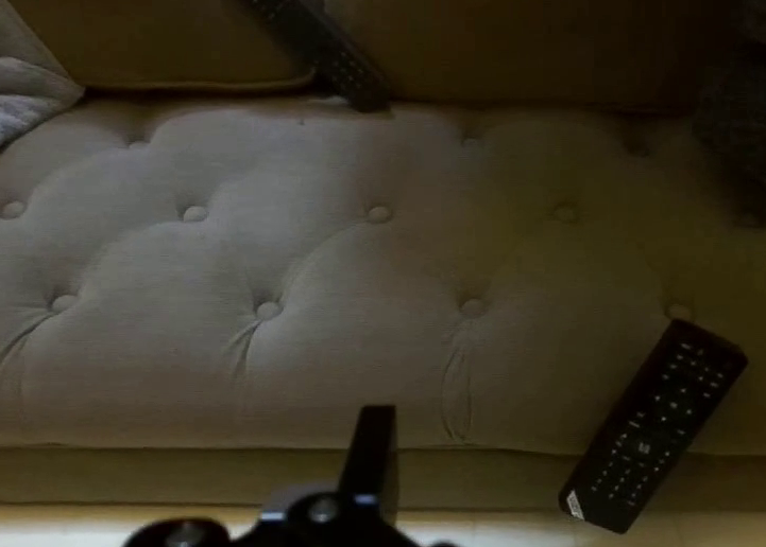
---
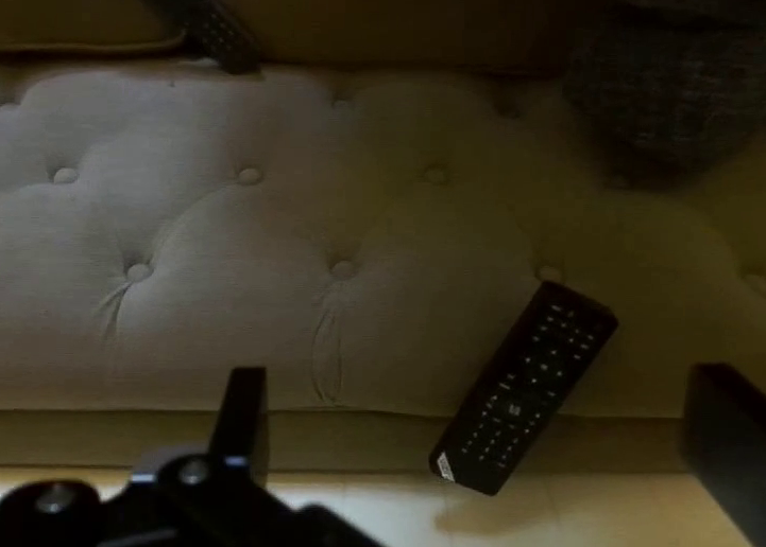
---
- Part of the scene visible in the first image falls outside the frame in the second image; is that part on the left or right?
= left
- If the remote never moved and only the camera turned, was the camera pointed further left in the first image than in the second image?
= yes
